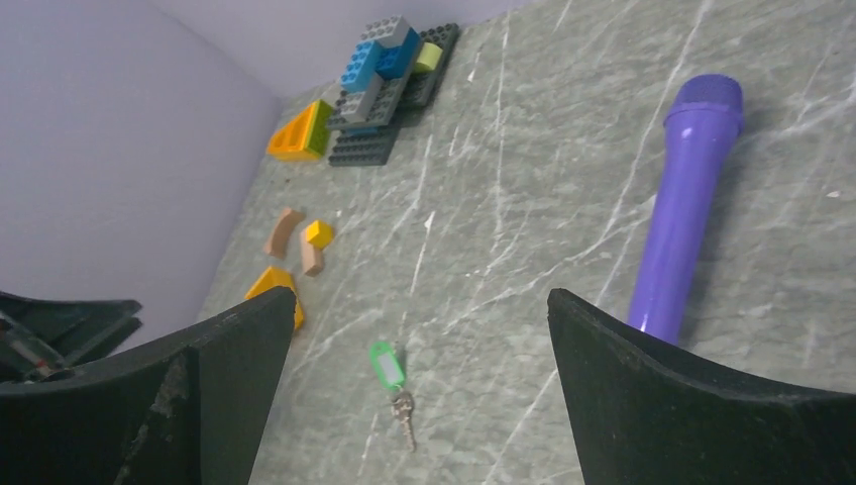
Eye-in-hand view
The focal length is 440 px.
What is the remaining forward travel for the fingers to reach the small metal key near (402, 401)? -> The approach depth from the fingertips to the small metal key near (402, 401) is about 2.7 in.
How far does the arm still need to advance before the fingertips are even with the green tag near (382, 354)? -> For the fingertips to be even with the green tag near (382, 354), the arm must advance 4.3 in.
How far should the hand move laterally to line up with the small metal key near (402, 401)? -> Measured left/right from the fingertips, the small metal key near (402, 401) sits 1.0 in left.
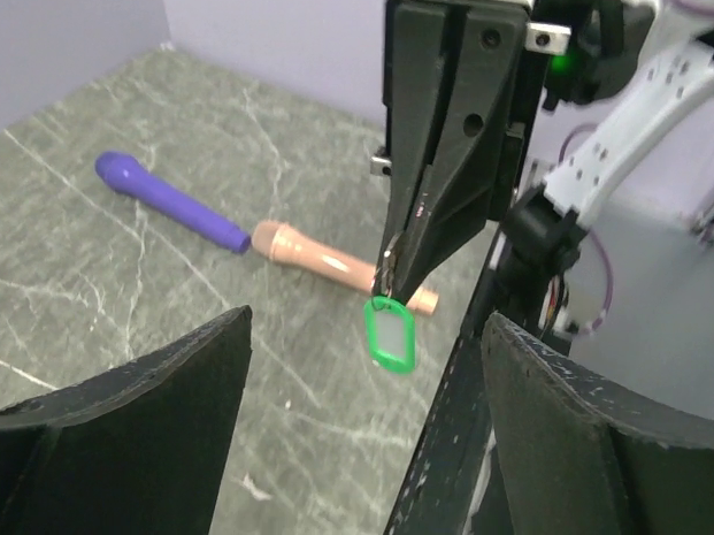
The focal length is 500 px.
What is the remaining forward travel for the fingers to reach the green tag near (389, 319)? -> The approach depth from the fingertips to the green tag near (389, 319) is about 1.1 in.
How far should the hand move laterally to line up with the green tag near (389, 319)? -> Measured left/right from the fingertips, the green tag near (389, 319) sits 0.3 in right.
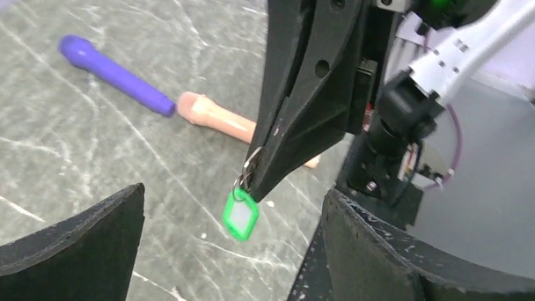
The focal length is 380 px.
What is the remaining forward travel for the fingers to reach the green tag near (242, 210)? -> The approach depth from the fingertips to the green tag near (242, 210) is about 1.3 in.
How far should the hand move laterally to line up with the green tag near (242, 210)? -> Measured left/right from the fingertips, the green tag near (242, 210) sits 0.1 in right.
